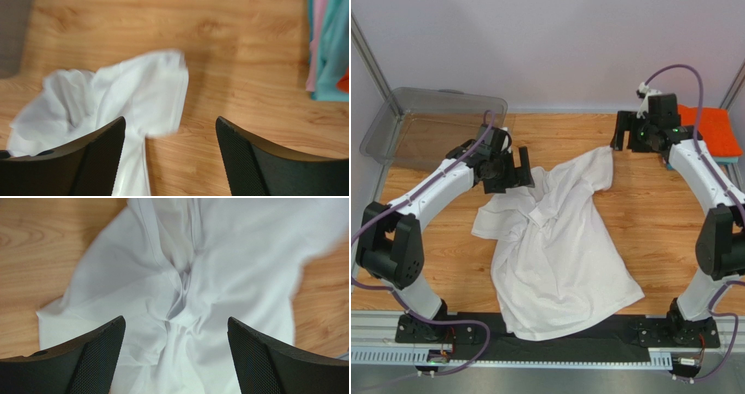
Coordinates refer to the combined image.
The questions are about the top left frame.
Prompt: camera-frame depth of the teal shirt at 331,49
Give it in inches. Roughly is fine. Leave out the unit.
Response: 8

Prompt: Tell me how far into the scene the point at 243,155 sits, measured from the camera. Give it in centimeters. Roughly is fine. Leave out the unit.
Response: 9

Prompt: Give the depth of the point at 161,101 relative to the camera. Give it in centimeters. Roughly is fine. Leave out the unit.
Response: 32

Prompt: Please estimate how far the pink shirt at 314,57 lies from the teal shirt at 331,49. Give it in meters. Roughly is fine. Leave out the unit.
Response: 0.03

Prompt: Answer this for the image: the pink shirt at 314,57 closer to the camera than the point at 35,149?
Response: yes

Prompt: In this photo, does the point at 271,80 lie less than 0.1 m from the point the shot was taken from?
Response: no

